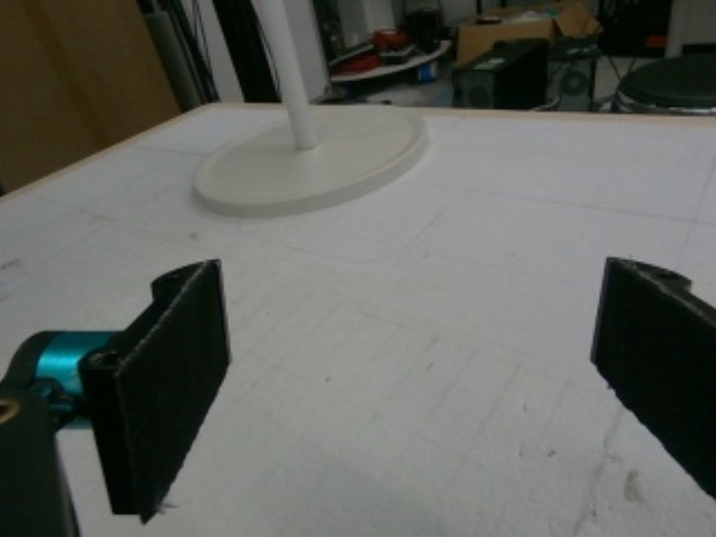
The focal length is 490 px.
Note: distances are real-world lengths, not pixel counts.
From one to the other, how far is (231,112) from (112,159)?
6.22 inches

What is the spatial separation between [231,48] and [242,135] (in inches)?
41.83

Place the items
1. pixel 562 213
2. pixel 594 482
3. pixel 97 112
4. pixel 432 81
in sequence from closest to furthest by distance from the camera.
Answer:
pixel 594 482 → pixel 562 213 → pixel 97 112 → pixel 432 81

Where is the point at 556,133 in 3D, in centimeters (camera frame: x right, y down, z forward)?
(15.3, -10.5, 37.5)

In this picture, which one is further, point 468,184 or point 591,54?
point 591,54

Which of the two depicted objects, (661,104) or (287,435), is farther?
(661,104)

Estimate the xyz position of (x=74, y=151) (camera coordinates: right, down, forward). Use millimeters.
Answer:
(-1041, -433, 1781)

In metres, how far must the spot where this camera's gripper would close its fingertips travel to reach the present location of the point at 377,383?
0.102

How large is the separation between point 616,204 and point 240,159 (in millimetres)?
308

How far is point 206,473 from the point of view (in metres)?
0.185

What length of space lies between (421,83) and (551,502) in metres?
2.737

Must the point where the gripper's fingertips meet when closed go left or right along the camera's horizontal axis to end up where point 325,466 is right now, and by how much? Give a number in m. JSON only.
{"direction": "left", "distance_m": 0.021}

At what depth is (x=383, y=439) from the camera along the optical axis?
181 mm

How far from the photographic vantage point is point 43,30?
162.1 centimetres

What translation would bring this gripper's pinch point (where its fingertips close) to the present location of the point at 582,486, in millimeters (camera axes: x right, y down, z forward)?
(62, 62, 40)

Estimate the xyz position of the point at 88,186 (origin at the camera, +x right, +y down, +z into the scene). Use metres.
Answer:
(-0.278, -0.084, 0.500)

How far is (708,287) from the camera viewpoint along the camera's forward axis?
8.29 inches

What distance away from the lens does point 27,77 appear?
5.321 ft

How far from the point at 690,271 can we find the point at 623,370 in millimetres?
161

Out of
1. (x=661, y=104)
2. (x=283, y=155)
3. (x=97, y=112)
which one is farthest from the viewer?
(x=97, y=112)

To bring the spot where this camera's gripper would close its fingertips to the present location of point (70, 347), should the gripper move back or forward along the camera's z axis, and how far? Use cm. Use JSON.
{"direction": "back", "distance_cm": 3.7}

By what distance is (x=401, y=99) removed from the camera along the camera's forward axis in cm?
248.6

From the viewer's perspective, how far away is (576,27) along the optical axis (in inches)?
88.72

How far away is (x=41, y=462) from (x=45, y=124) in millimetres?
2026

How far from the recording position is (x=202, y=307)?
3.59 inches

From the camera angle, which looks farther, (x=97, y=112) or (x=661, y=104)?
(x=97, y=112)

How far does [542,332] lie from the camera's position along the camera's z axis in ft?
0.688
